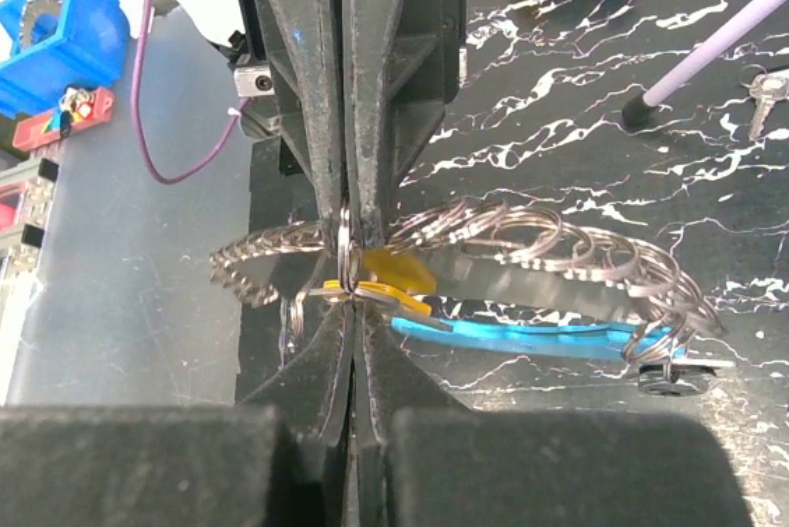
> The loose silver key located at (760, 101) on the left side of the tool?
no
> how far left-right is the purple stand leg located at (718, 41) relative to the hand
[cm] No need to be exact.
24 cm to the right or so.
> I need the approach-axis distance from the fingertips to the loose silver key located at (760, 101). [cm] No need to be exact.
27 cm from the fingertips.
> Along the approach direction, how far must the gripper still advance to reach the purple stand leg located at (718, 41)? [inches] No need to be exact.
Approx. 10 in.
